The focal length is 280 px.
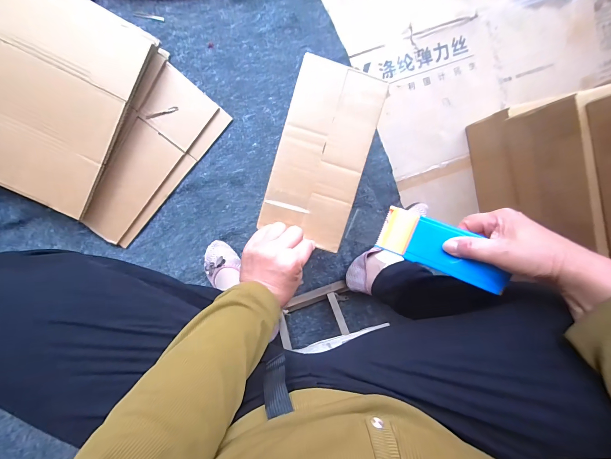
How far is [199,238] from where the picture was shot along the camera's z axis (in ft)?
2.119

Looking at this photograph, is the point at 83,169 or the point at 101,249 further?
the point at 101,249

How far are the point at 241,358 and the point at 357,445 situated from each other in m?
0.157

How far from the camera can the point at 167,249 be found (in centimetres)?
64.7

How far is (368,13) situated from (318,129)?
0.434 meters

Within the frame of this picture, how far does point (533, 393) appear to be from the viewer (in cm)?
30.2

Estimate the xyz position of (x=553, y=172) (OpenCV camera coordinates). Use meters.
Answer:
(0.425, -0.098, 0.479)

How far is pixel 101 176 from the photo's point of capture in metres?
0.581

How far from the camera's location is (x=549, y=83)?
0.678 m

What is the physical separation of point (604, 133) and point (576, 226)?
0.152m

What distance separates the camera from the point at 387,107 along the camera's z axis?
0.651 m

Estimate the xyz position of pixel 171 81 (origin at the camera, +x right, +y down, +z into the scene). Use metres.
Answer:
(-0.286, -0.314, 0.595)

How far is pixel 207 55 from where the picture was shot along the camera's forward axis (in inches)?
24.26

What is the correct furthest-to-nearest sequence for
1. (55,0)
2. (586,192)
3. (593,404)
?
1. (55,0)
2. (586,192)
3. (593,404)

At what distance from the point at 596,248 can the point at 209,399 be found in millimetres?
598

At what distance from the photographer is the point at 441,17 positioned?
642 mm

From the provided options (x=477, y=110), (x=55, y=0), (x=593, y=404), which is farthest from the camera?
(x=477, y=110)

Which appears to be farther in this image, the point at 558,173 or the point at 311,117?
the point at 558,173

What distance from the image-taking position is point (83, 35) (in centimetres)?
53.2

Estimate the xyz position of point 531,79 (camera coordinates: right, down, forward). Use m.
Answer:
(0.553, -0.366, 0.685)

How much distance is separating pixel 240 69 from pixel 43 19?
0.360 metres

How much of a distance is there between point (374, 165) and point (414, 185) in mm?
117

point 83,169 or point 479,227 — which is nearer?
point 479,227
